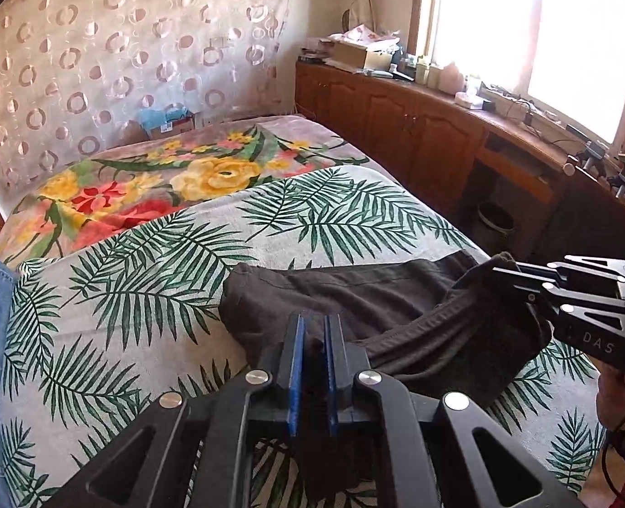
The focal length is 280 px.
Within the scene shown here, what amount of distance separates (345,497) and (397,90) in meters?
1.527

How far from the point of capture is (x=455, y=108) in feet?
3.331

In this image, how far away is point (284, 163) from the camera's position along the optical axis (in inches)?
36.40

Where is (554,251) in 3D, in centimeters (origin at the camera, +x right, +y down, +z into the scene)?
(64.9, -0.9, 54.7)

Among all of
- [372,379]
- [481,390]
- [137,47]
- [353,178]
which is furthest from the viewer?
[137,47]

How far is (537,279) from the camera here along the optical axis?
0.490ft

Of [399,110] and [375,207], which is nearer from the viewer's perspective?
[375,207]

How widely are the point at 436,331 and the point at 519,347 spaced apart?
3.06 inches

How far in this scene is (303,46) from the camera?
5.325 ft

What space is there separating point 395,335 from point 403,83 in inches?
59.71

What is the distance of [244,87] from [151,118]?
0.651 meters

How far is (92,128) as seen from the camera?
1.206 meters

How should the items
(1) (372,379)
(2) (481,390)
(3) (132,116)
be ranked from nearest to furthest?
(1) (372,379), (2) (481,390), (3) (132,116)

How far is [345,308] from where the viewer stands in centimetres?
19.9

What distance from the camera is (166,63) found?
1261mm

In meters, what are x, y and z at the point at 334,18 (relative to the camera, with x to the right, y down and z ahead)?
(0.158, -1.766, 1.557)

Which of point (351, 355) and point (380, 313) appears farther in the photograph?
point (380, 313)

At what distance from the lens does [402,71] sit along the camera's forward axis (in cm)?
138.2

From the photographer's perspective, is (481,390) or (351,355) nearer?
(351,355)

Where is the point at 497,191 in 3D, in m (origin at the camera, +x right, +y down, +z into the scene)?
(0.966, -0.329, 1.221)

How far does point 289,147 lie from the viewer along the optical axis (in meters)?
1.025

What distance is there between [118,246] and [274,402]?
0.859 feet

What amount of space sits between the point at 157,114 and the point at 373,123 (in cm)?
130.7
